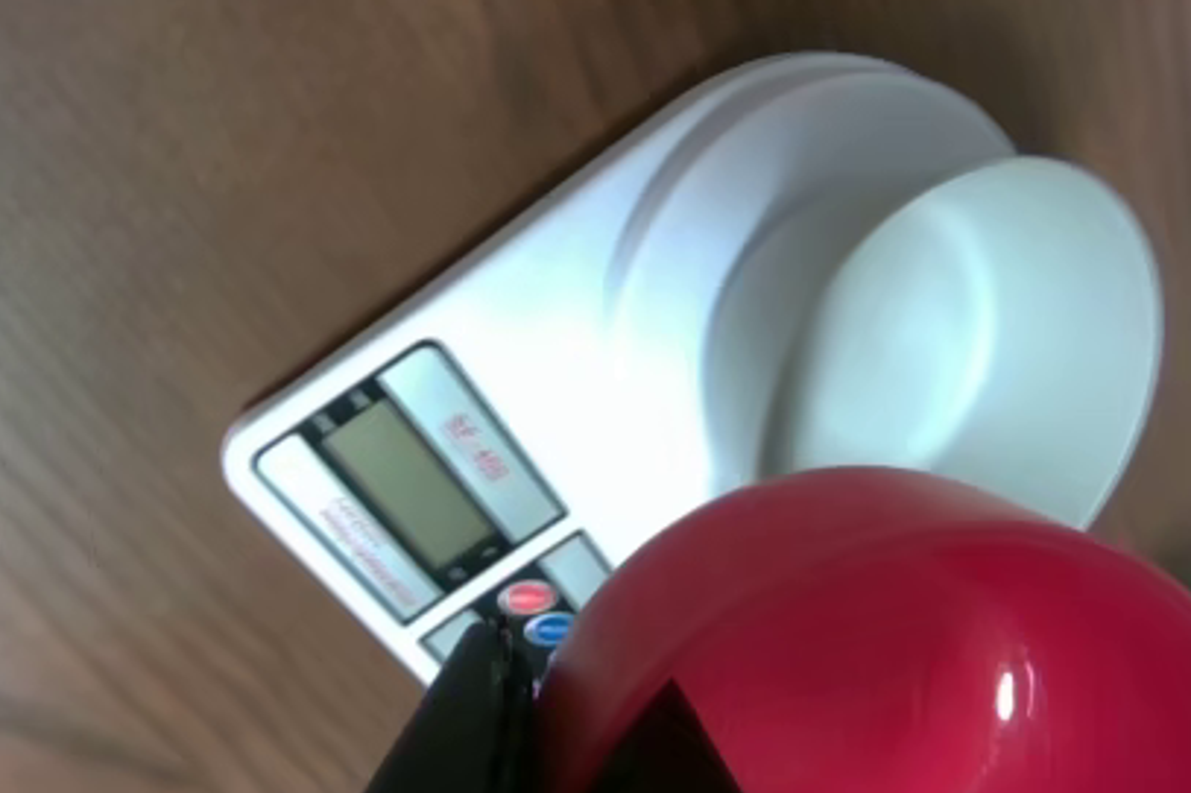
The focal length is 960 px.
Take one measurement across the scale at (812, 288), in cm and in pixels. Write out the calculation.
Actual span ≈ 22.5 cm
Edge pixels: (223, 460), (1145, 240)
Apparent span = √((1145 − 223)² + (460 − 240)²) = 948 px
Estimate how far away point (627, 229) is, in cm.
23.7
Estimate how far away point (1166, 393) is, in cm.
38.3
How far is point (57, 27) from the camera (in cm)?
20.0
